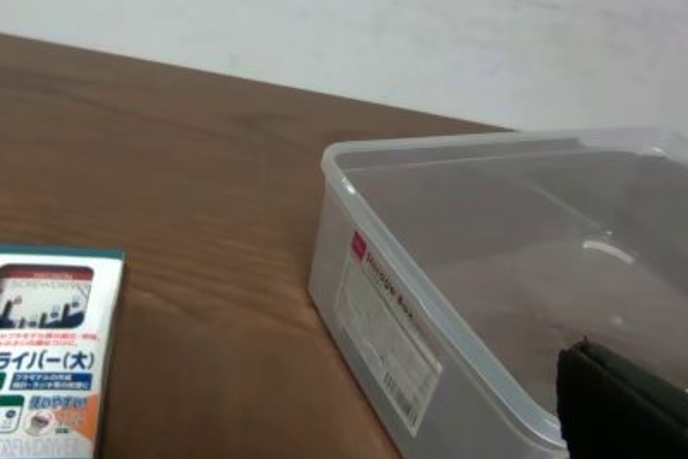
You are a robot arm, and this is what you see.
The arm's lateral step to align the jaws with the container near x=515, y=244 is 0.174 m right.
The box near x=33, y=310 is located 0.225 m from the end effector's fingertips.
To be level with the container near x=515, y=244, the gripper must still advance 0.288 m.
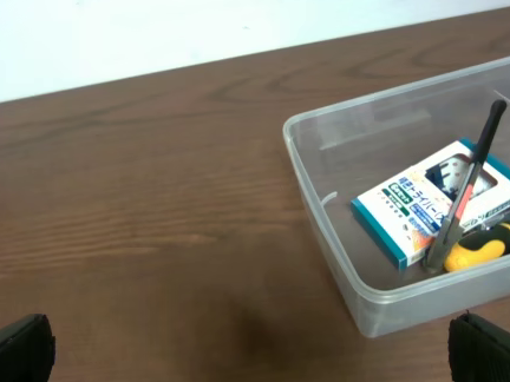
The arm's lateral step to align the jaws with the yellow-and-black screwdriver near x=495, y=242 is 0.189 m right.
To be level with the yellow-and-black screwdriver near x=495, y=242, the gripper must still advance 0.192 m.
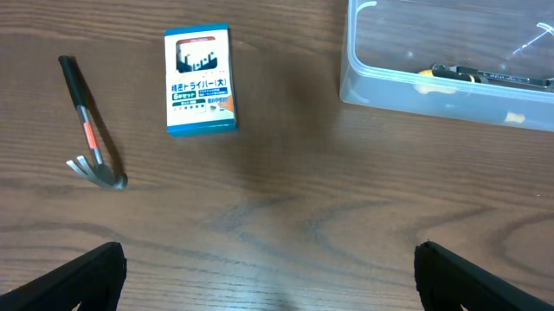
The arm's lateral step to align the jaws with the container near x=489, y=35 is 0.276 m right.
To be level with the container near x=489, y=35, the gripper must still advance 0.327 m.
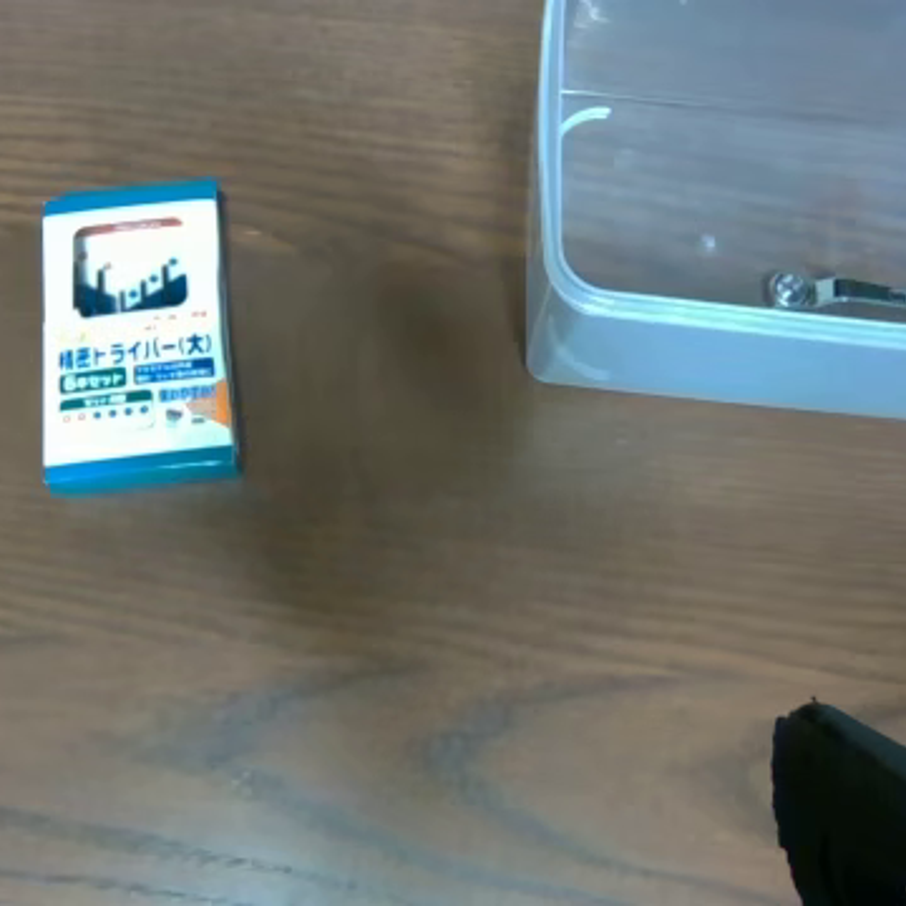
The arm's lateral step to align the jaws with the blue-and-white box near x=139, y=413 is 0.096 m left.
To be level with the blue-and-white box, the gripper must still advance 0.233 m.
